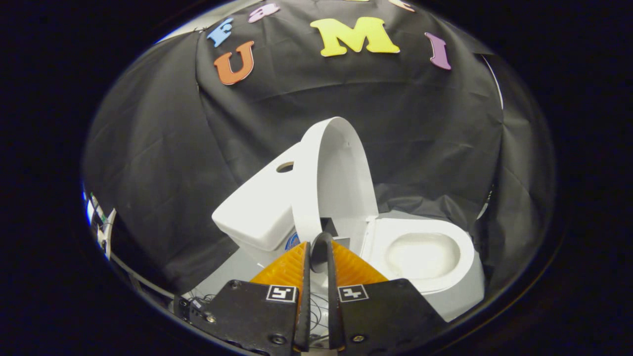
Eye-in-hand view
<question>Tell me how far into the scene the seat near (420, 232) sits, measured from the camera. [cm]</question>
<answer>It's 44.1 cm away.</answer>
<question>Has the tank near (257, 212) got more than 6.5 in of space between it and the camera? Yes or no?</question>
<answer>Yes</answer>
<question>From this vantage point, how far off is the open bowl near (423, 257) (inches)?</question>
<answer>That's 17.9 in.</answer>
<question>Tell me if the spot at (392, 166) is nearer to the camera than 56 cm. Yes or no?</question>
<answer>No</answer>
